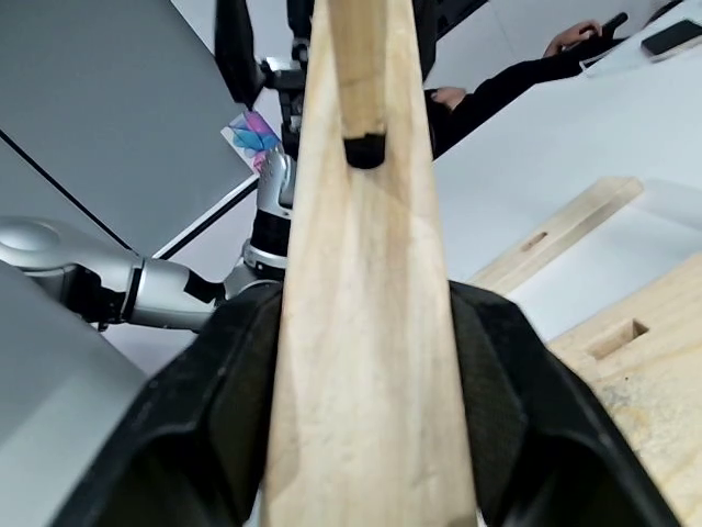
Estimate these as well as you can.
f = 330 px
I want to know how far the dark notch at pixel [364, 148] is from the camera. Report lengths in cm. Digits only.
8.9
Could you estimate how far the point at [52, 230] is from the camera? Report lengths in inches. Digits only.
12.3
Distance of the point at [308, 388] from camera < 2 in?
No
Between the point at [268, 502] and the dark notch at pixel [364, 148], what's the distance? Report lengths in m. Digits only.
0.084
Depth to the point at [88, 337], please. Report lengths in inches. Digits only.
9.3
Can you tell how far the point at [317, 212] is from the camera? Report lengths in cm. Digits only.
9.1
